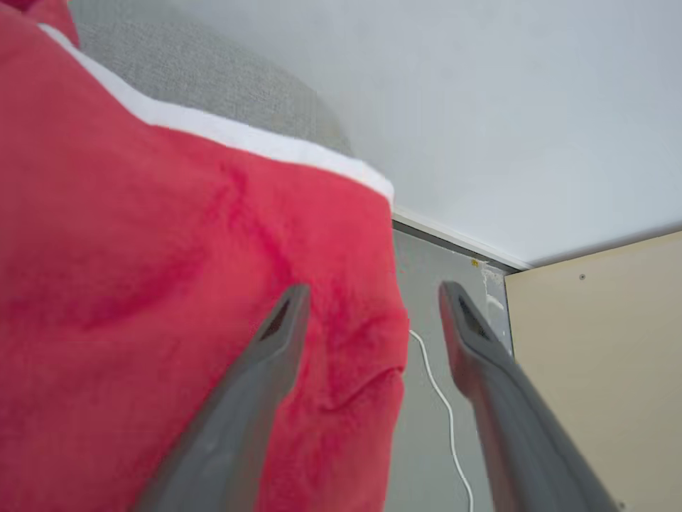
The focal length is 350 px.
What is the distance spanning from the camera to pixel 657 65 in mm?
335

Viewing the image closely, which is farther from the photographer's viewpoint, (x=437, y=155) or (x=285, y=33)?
(x=437, y=155)

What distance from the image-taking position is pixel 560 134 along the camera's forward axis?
1.403ft

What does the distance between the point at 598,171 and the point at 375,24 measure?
0.391 m

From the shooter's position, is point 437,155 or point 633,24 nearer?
point 633,24

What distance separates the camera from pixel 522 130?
0.427 meters

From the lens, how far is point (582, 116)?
0.398 meters

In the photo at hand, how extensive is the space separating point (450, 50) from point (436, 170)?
17.9 centimetres

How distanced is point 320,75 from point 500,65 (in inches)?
7.51

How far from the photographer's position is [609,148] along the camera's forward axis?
44.1 cm

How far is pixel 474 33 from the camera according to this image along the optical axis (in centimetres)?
33.6

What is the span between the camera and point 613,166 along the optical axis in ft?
1.557

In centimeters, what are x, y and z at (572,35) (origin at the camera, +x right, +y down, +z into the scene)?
(22.3, -21.6, 32.2)

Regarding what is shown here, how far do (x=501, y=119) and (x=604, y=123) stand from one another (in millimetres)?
133

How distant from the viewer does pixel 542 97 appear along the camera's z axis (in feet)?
1.259

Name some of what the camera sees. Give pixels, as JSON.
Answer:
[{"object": "beige panel", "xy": [676, 369]}, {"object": "garment", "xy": [107, 285]}, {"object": "grey floor", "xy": [427, 455]}, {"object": "thin white cable", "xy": [452, 434]}]

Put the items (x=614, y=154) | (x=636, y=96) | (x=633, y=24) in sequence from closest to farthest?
(x=633, y=24) < (x=636, y=96) < (x=614, y=154)

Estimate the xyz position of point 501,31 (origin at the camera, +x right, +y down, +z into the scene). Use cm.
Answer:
(15.3, -21.6, 33.1)
